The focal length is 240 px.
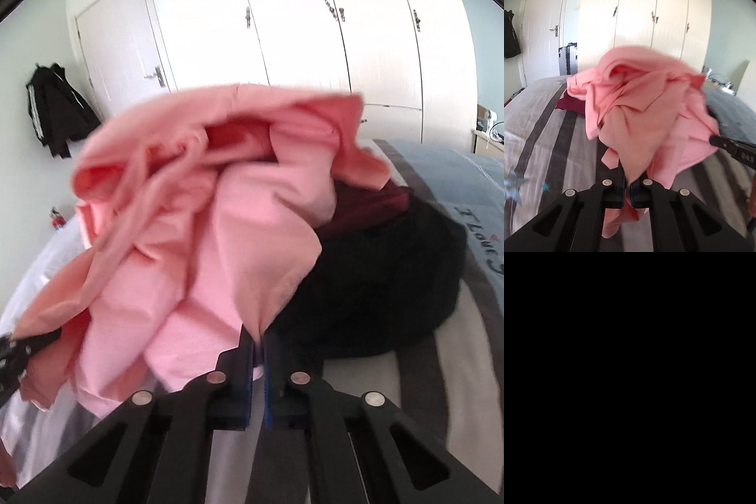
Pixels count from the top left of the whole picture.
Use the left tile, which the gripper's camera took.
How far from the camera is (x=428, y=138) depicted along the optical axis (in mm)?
952

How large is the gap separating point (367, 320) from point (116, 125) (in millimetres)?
275

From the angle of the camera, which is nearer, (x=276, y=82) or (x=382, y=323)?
(x=382, y=323)

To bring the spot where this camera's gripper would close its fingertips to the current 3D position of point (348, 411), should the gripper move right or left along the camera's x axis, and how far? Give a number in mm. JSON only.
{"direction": "right", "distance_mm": 26}

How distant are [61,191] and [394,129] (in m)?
2.340

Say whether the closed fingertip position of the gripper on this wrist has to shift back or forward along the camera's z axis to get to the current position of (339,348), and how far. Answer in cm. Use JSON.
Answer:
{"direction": "forward", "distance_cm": 3.0}

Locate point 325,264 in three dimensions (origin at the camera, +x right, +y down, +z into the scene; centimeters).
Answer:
(5.2, 0.8, 16.6)

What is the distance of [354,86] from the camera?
92.0cm

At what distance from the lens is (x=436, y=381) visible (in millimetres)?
116

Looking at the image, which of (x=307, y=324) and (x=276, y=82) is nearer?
(x=307, y=324)

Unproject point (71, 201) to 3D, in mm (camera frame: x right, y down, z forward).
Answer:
(-1496, -451, 1561)

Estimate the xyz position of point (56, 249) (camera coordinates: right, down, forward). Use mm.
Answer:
(-503, -19, 470)

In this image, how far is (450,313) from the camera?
0.151 meters

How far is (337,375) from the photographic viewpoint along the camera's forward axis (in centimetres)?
14.7

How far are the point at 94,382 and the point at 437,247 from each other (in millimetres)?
304

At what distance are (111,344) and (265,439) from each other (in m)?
0.119

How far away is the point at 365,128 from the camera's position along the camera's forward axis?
1045mm

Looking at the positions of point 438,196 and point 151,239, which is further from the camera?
point 438,196

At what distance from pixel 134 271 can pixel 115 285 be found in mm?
16

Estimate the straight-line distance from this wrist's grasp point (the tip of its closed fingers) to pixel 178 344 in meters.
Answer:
0.050

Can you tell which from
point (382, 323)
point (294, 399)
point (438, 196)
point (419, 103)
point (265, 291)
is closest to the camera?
point (294, 399)

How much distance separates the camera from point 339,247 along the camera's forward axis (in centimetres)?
17.0

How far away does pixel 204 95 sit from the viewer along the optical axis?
0.548 feet

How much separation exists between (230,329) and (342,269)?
0.091m

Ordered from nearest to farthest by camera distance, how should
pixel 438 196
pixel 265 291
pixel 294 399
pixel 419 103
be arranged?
pixel 294 399, pixel 265 291, pixel 438 196, pixel 419 103

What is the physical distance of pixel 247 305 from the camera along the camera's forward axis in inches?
4.34

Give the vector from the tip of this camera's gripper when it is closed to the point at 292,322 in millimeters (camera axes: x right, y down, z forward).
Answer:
(25, 4, 37)
